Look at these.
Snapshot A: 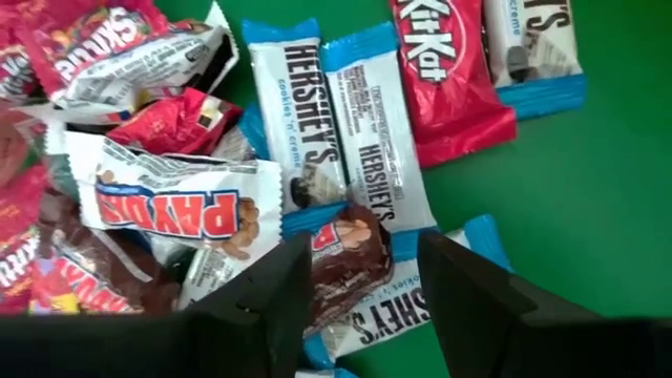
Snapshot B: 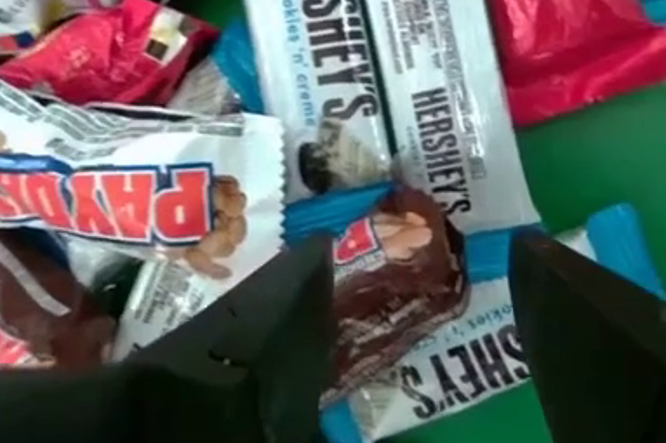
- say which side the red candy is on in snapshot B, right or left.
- Right
